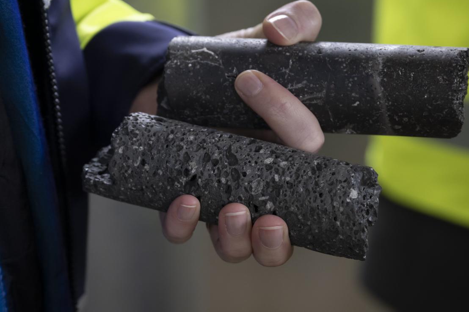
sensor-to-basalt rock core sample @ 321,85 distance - 36.7 centimetres
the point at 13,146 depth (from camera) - 32.4 centimetres
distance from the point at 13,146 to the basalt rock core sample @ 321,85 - 13.9 centimetres
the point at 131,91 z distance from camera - 41.1 centimetres
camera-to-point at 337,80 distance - 36.5 centimetres
